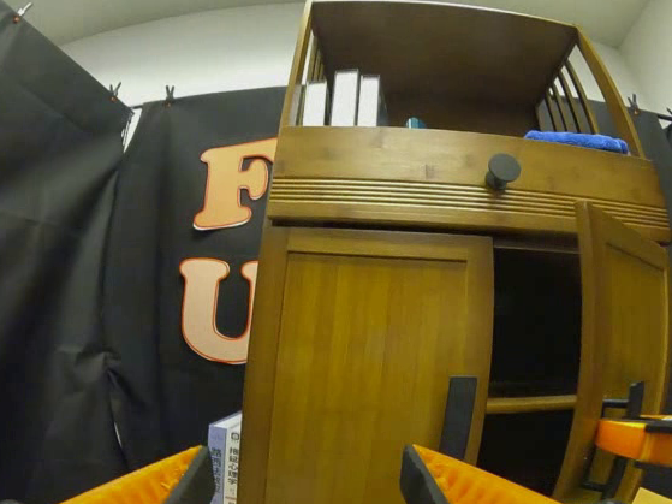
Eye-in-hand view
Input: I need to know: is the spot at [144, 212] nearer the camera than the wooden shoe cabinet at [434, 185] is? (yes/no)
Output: No.
